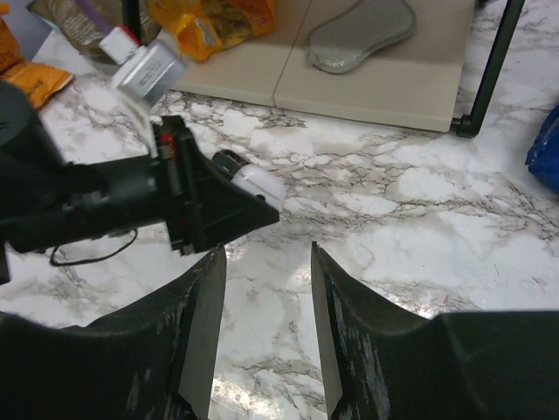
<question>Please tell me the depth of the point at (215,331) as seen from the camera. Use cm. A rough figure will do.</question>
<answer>13 centimeters</answer>
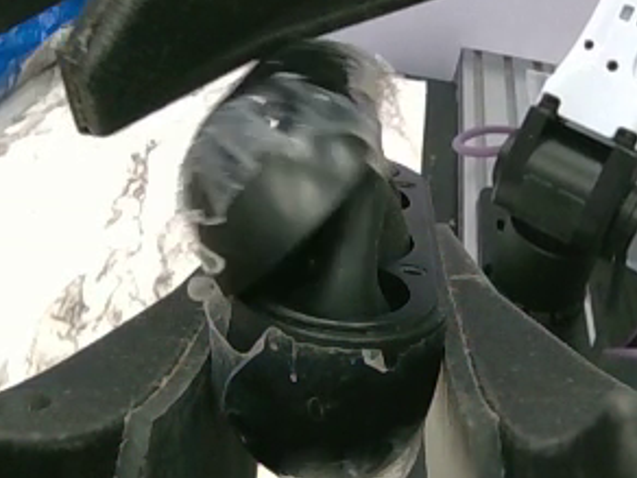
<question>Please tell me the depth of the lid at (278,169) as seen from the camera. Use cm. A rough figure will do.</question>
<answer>8 centimeters</answer>
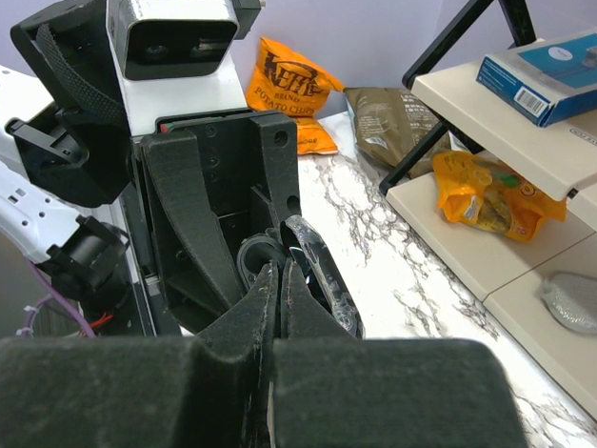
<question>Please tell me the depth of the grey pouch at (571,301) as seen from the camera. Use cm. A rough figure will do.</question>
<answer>48 centimeters</answer>
